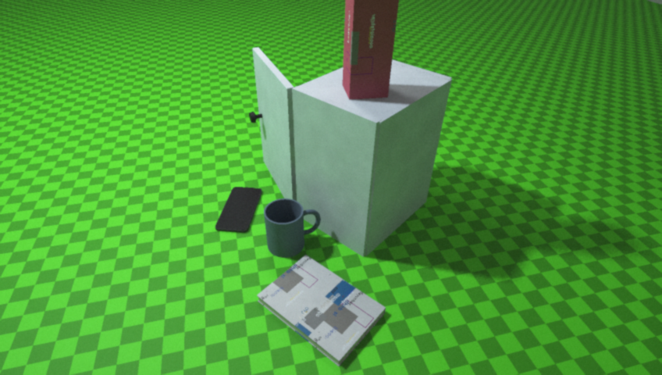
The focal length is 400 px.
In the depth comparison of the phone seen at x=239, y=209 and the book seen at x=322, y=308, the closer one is the book.
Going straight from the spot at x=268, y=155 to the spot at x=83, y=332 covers 52 centimetres.
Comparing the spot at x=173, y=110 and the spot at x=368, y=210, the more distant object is the spot at x=173, y=110.
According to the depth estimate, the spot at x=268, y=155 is 99 centimetres from the camera.
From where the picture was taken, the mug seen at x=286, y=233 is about 76 centimetres away.
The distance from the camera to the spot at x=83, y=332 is 66 centimetres.
